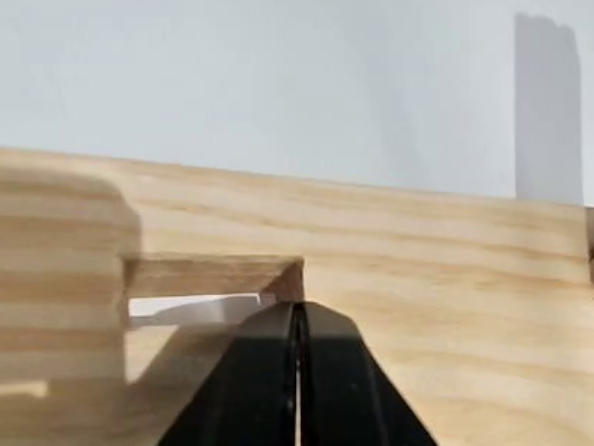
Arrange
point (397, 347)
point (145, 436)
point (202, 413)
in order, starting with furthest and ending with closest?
1. point (397, 347)
2. point (145, 436)
3. point (202, 413)

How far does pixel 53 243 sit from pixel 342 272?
0.065 m

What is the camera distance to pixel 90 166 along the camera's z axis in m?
0.099

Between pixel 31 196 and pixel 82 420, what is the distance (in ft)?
0.153

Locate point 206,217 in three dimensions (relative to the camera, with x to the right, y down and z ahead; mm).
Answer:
(-21, -1, 104)

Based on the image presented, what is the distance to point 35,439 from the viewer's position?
0.253 ft

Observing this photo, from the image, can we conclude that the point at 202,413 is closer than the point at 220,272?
Yes

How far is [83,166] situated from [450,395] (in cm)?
10.5

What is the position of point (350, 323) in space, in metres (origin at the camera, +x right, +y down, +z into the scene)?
(0.011, 0.020, 0.088)

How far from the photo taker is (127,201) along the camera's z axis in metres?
0.099

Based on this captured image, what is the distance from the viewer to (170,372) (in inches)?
3.57

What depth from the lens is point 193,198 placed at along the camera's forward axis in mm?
105

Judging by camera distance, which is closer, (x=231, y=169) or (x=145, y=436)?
(x=145, y=436)

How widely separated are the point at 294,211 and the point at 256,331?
4.0 cm

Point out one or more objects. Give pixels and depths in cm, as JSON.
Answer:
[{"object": "seat board", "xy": [9, 292], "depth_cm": 8.7}]

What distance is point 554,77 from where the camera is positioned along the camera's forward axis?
0.190 metres

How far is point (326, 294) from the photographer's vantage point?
10.6cm

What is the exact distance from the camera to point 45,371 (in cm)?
8.2
